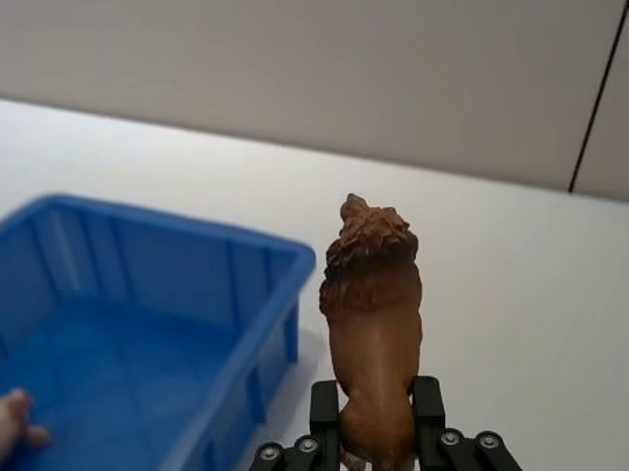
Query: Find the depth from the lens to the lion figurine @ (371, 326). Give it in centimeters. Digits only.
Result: 16.2
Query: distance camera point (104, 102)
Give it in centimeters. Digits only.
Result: 62.9
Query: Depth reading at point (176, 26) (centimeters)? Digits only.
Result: 55.6
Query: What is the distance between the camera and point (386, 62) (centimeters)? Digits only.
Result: 51.0
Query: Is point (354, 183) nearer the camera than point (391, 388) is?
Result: No.
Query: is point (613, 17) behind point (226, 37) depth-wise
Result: No.
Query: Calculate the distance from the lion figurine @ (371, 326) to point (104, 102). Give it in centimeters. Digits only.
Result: 55.7
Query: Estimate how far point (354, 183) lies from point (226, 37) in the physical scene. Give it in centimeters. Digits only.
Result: 19.2
